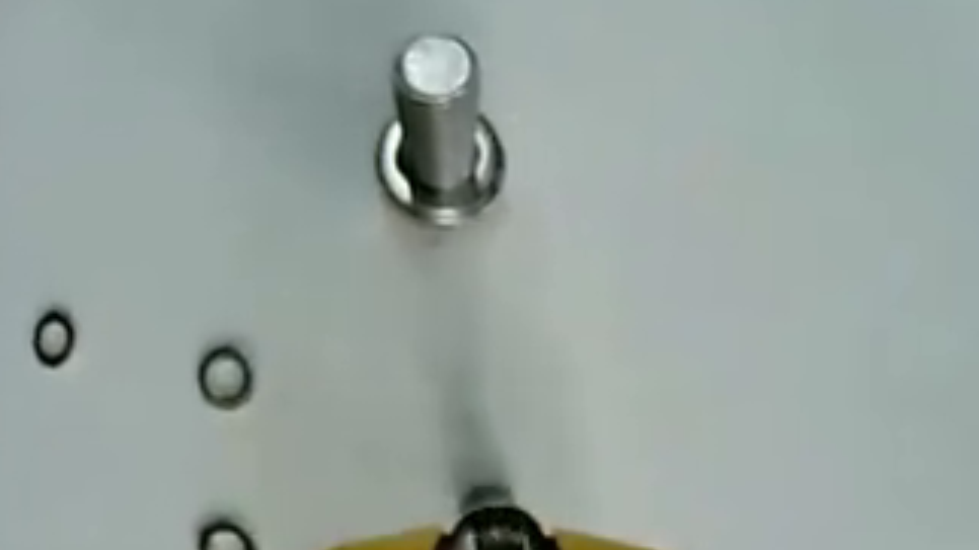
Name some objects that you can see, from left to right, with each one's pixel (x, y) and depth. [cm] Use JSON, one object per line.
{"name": "small metal ring", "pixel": [53, 338], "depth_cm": 18.2}
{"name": "silver metal bolt", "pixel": [442, 162], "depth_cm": 16.3}
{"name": "small metal ring", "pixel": [475, 195], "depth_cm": 18.2}

